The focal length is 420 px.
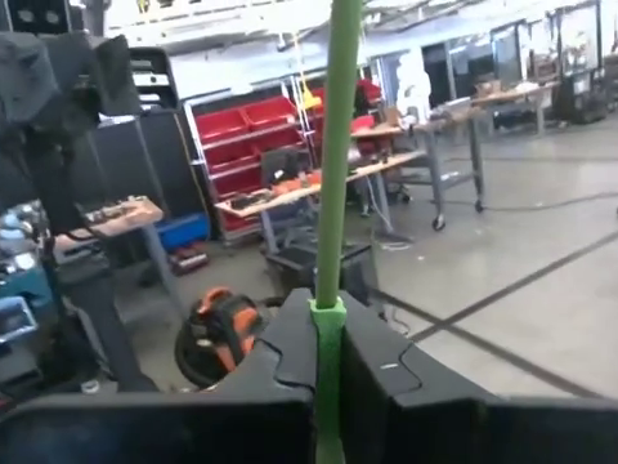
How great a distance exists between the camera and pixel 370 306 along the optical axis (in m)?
2.62

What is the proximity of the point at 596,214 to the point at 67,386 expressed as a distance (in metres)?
4.07

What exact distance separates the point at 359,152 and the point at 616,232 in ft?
6.85

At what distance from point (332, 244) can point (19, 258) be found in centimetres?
279.2

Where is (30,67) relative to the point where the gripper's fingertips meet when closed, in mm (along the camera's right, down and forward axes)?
(-181, -124, 143)

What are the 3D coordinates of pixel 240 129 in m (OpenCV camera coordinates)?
(-0.725, -1.068, 4.314)

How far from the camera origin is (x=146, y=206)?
280.4 cm

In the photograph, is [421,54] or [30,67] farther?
[421,54]

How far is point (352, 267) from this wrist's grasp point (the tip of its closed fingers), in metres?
2.38

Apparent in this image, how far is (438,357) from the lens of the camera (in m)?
2.20

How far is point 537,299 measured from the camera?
2517mm

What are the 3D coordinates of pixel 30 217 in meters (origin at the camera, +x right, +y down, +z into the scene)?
(-1.952, -0.103, 2.783)

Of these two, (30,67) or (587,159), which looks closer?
(30,67)

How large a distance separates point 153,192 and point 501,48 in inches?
175.95

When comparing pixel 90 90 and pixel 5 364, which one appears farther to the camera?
pixel 5 364

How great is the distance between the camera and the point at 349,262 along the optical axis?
243.9cm

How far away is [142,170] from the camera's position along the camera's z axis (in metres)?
4.16

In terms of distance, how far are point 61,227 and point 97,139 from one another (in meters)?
3.98

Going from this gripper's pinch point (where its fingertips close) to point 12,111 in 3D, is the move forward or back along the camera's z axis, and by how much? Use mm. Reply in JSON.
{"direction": "forward", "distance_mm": 144}

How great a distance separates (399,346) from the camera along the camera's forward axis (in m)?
0.07

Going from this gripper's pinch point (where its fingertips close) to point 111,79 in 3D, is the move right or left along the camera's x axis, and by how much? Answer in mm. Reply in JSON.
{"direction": "left", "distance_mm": 140}

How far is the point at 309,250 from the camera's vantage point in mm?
2662

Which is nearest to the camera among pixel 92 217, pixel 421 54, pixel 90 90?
pixel 90 90

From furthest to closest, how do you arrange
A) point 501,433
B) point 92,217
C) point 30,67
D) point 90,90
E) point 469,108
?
point 469,108 → point 92,217 → point 90,90 → point 30,67 → point 501,433

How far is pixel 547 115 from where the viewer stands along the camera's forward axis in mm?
5986

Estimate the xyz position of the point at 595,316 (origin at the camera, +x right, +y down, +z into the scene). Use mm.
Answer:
(1509, 446, 2259)

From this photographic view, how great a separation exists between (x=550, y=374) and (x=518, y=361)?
0.15 metres
